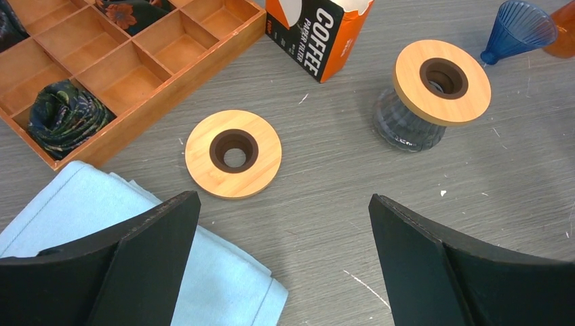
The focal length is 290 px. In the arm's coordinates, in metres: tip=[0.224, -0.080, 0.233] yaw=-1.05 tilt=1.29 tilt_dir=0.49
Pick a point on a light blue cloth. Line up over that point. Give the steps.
Light blue cloth: at (232, 295)
Where the gripper would land: (263, 254)
Offset right in the image ~ -0.030 m
Offset up in the image ~ -0.045 m
Image right, in the arm's axes = (cos(yaw), sin(yaw)) = (cos(-1.05), sin(-1.05)) = (0.498, -0.867)
Image up, in the arm's axes = (-sin(yaw), cos(yaw)) = (0.867, 0.498)
Move = offset right * image right + offset up * image up = -0.030 * (0.498, -0.867) + (-0.045) * (0.867, 0.498) = (-0.054, 0.004) m
New position = tip + move = (0.224, -0.080) + (-0.054, 0.004) = (0.170, -0.076) m
Distance to move = sqrt((-0.054)**2 + 0.004**2) = 0.054 m
Lined up before the move (within 0.02 m)? 0.054 >= 0.02, so no
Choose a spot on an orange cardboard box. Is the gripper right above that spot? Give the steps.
Orange cardboard box: at (312, 26)
Where the gripper would land: (263, 254)
Offset right in the image ~ 0.050 m
Offset up in the image ~ 0.279 m
Image right, in the arm's axes = (cos(yaw), sin(yaw)) = (cos(-1.05), sin(-1.05)) = (0.498, -0.867)
Image up, in the arm's axes = (-sin(yaw), cos(yaw)) = (0.867, 0.498)
Move = offset right * image right + offset up * image up = 0.050 * (0.498, -0.867) + 0.279 * (0.867, 0.498) = (0.267, 0.096) m
New position = tip + move = (0.224, -0.080) + (0.267, 0.096) = (0.491, 0.016) m
Distance to move = sqrt(0.267**2 + 0.096**2) = 0.284 m
Lined up (within 0.02 m)? 0.284 >= 0.02, so no
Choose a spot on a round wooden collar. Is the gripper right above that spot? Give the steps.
Round wooden collar: at (232, 129)
Where the gripper would land: (263, 254)
Offset right in the image ~ -0.046 m
Offset up in the image ~ 0.151 m
Image right, in the arm's axes = (cos(yaw), sin(yaw)) = (cos(-1.05), sin(-1.05)) = (0.498, -0.867)
Image up, in the arm's axes = (-sin(yaw), cos(yaw)) = (0.867, 0.498)
Move = offset right * image right + offset up * image up = -0.046 * (0.498, -0.867) + 0.151 * (0.867, 0.498) = (0.108, 0.115) m
New position = tip + move = (0.224, -0.080) + (0.108, 0.115) = (0.332, 0.035) m
Distance to move = sqrt(0.108**2 + 0.115**2) = 0.158 m
Lined up (within 0.02 m)? 0.158 >= 0.02, so no
